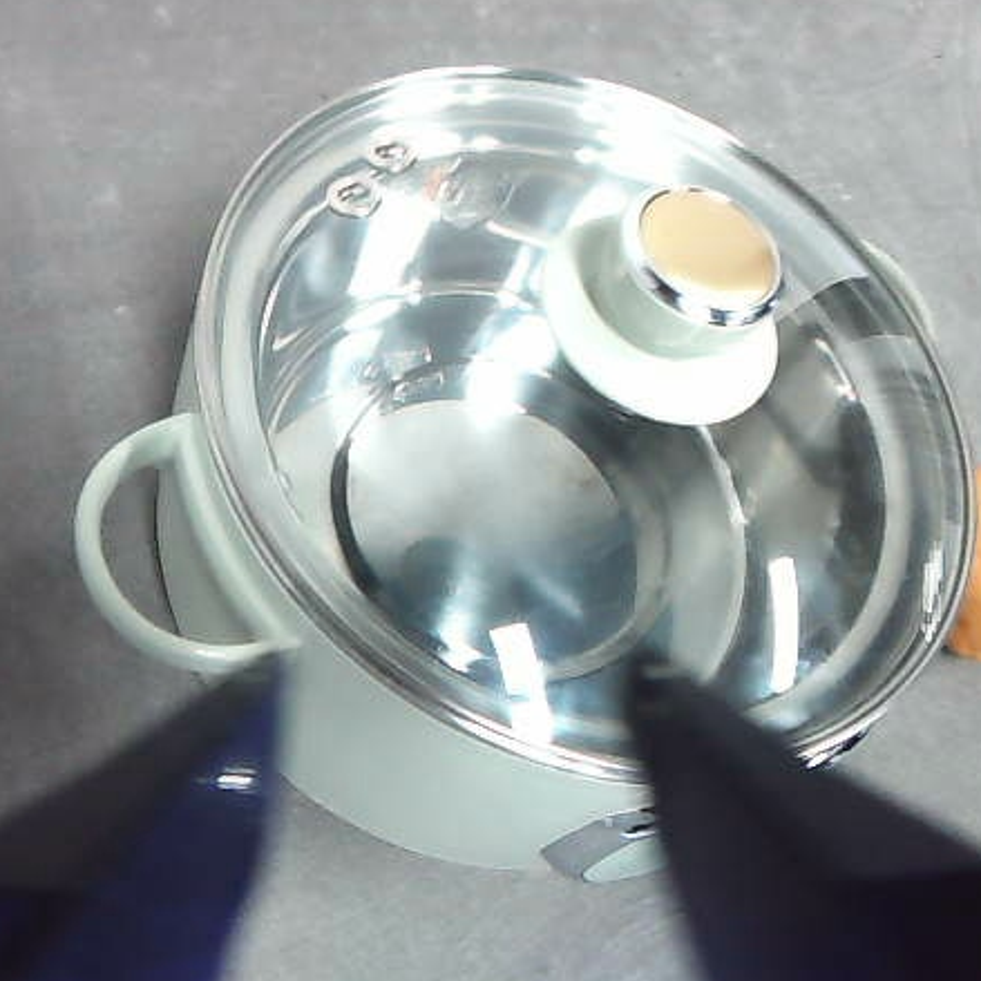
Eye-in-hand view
The lid located at x=497, y=530 width?
For the lid located at x=497, y=530, the width is 23.7 cm.
Let me know the depth of the lid located at x=497, y=530.
Measured from the camera, the lid located at x=497, y=530 is 39.4 cm away.
